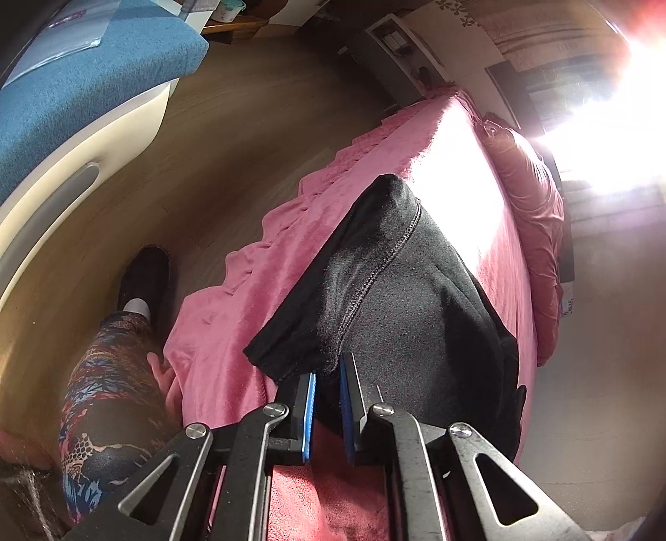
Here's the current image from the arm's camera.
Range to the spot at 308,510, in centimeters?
10.3

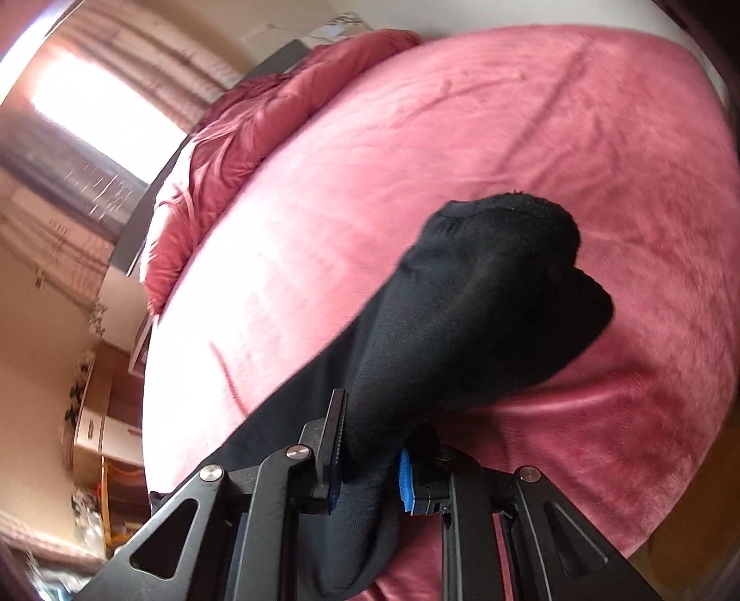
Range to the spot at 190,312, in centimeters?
61.5

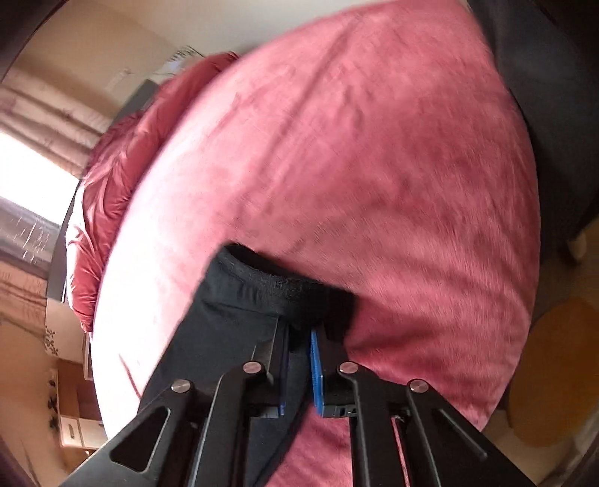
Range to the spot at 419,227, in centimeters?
13.6

